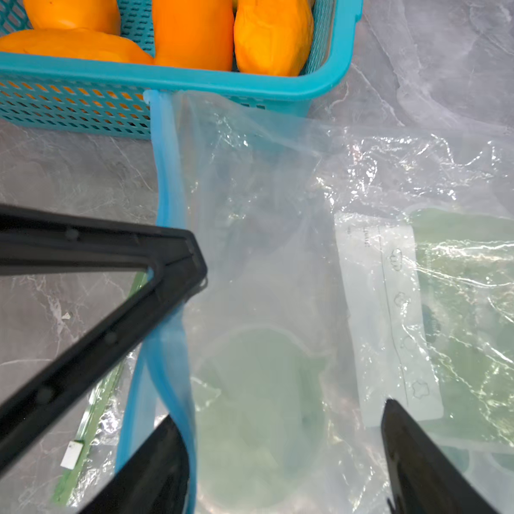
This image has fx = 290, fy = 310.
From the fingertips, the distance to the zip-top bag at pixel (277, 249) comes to 156 mm.
